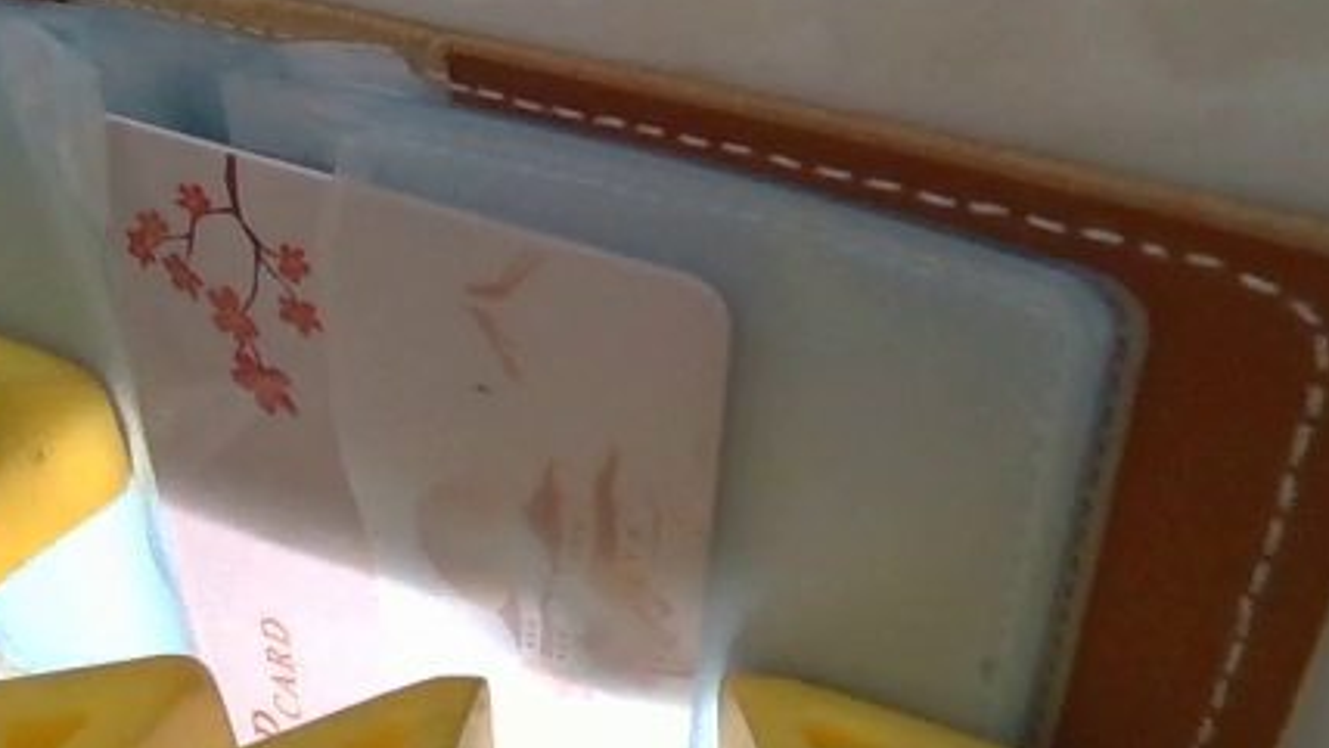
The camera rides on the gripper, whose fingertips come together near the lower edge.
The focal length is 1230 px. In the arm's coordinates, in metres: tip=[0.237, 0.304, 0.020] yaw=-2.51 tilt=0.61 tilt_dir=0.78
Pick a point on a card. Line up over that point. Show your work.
Card: at (433, 426)
Where the gripper would land: (640, 696)
Offset right in the picture ~ -0.018 m
Offset up in the picture ~ 0.019 m
Picture right, in the arm's axes = (cos(yaw), sin(yaw)) = (cos(-2.51), sin(-2.51)) = (-0.807, -0.590)
Picture up, in the arm's axes = (-sin(yaw), cos(yaw)) = (0.590, -0.807)
Move = offset right * picture right + offset up * picture up = -0.018 * (-0.807, -0.590) + 0.019 * (0.590, -0.807) = (0.026, -0.005) m
Target = tip + move = (0.237, 0.304) + (0.026, -0.005) = (0.263, 0.299) m
Length of the move = sqrt(0.026**2 + (-0.005)**2) = 0.026 m
Lined up before the move (within 0.02 m)? 0.026 >= 0.02, so no
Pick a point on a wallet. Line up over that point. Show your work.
Wallet: at (1069, 420)
Where the gripper would land: (640, 696)
Offset right in the picture ~ 0.025 m
Offset up in the picture ~ 0.036 m
Picture right, in the arm's axes = (cos(yaw), sin(yaw)) = (cos(-2.51), sin(-2.51)) = (-0.807, -0.590)
Picture up, in the arm's axes = (-sin(yaw), cos(yaw)) = (0.590, -0.807)
Move = offset right * picture right + offset up * picture up = 0.025 * (-0.807, -0.590) + 0.036 * (0.590, -0.807) = (0.001, -0.044) m
Target = tip + move = (0.237, 0.304) + (0.001, -0.044) = (0.238, 0.260) m
Length of the move = sqrt(0.001**2 + (-0.044)**2) = 0.044 m
Lined up before the move (within 0.02 m)? 0.044 >= 0.02, so no
